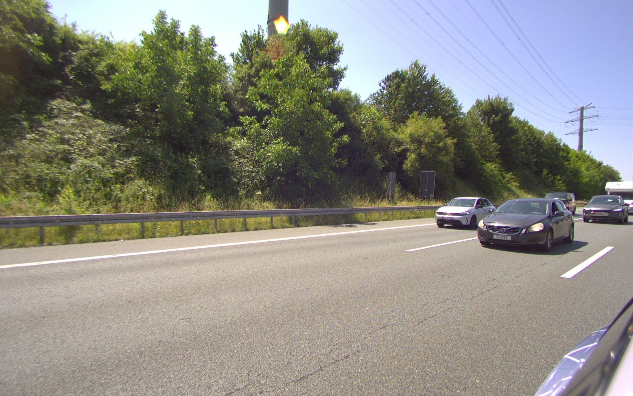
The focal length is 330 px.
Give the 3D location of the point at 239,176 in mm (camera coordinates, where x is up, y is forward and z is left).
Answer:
(954, 18225, 4050)

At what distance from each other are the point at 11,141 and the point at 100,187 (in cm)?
408

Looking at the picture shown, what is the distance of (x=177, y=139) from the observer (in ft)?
60.0

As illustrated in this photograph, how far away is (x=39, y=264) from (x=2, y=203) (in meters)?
6.17

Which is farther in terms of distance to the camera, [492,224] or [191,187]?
[191,187]

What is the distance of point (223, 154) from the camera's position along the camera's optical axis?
20.4 m

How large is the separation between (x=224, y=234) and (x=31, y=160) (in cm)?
849

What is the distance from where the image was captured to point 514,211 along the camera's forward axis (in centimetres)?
1119

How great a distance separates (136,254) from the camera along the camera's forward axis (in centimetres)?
778

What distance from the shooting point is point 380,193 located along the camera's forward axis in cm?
2551

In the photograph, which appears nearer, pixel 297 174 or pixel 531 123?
pixel 297 174

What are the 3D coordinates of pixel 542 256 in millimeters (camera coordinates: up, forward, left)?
(-1486, 8151, -5746)

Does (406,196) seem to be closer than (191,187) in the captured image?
No

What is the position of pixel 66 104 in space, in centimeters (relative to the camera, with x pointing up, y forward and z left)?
(435, 1641, 1232)

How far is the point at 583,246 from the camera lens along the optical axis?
32.1ft

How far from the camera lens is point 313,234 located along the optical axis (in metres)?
12.0

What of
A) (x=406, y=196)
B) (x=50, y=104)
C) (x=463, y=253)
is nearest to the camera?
(x=463, y=253)

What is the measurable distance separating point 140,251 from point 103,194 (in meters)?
6.59

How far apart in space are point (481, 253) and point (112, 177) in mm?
14104

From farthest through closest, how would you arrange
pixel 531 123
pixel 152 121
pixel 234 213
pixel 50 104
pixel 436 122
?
pixel 531 123 > pixel 436 122 > pixel 152 121 > pixel 50 104 > pixel 234 213

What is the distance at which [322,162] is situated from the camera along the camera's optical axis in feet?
67.7

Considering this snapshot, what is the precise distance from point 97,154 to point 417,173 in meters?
24.4

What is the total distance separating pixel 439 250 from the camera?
8.83 metres
